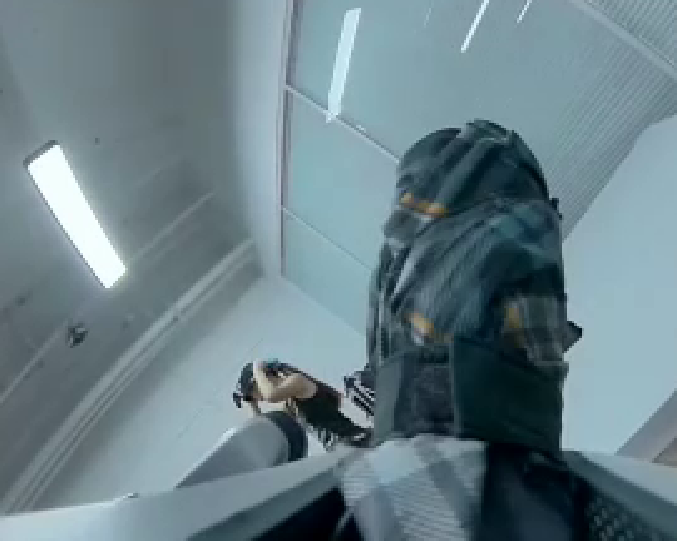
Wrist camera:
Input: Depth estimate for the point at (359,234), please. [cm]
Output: 243.5 cm.
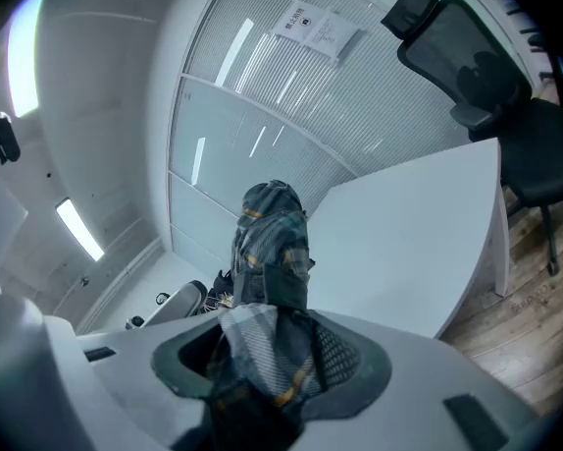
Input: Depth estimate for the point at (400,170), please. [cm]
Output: 43.3 cm.
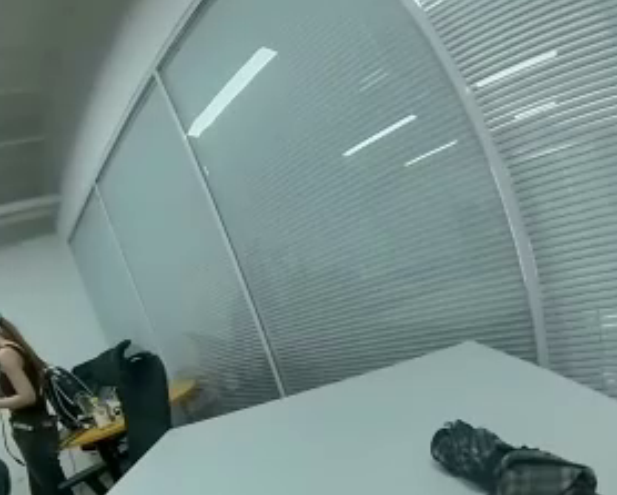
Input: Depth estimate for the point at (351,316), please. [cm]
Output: 106.2 cm.
